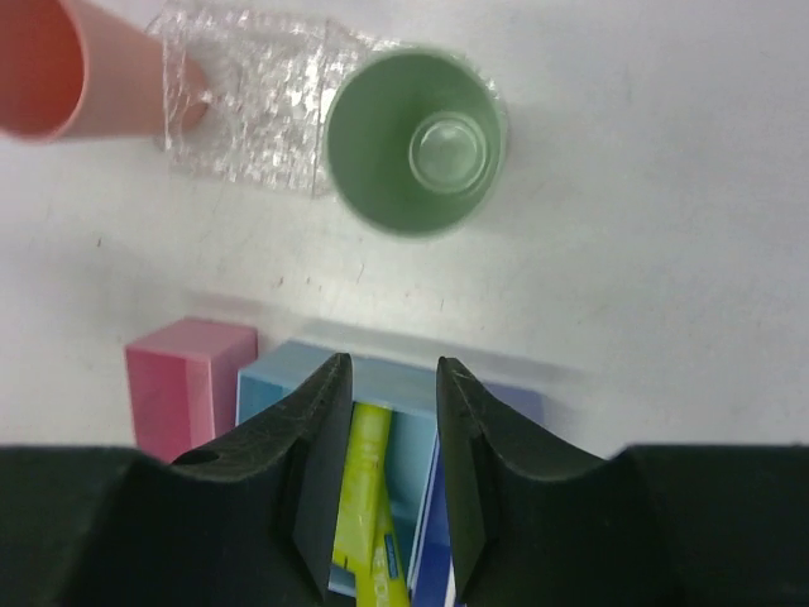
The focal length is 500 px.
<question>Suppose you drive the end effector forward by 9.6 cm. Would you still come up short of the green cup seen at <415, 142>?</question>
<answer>Yes.</answer>
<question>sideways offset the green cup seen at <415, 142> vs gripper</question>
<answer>Right by 13 mm.</answer>
